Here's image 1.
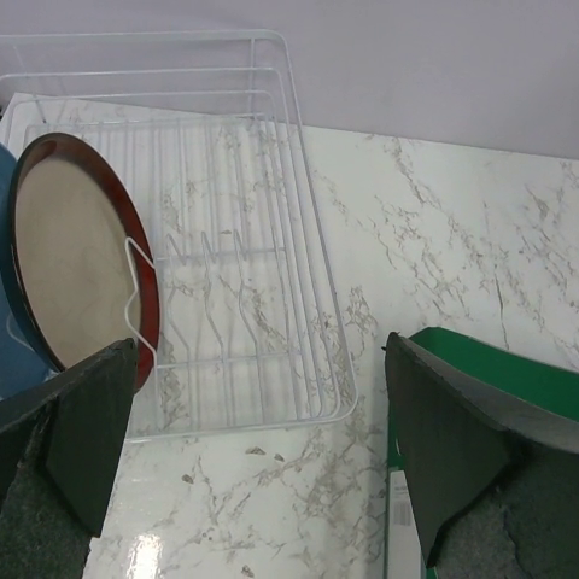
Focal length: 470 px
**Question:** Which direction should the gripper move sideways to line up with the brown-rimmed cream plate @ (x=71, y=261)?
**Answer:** Left.

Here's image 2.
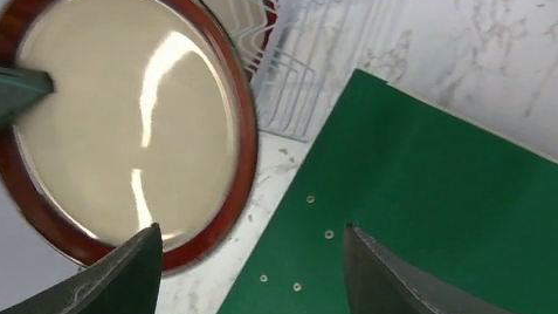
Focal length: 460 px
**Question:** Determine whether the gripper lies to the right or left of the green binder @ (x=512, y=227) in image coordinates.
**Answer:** Left.

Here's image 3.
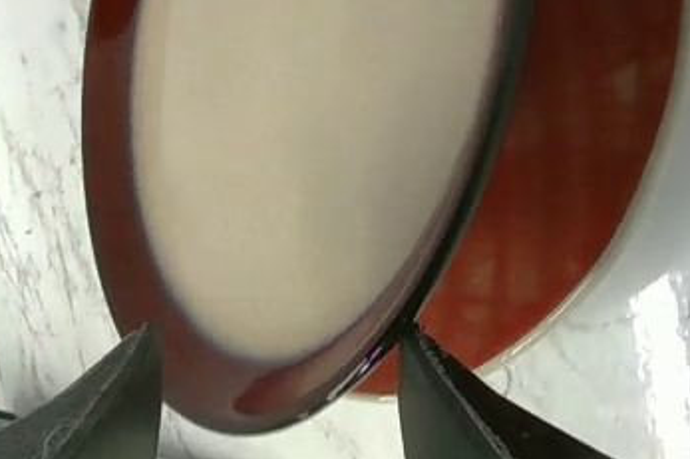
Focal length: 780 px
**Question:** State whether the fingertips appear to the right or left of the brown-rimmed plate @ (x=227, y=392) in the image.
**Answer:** Right.

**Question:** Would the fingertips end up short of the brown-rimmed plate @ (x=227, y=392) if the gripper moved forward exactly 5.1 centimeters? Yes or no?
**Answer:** No.

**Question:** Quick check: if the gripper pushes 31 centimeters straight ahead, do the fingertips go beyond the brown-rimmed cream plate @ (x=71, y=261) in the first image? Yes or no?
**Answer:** Yes.

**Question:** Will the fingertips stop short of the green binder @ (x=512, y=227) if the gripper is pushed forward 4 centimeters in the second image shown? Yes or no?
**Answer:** Yes.

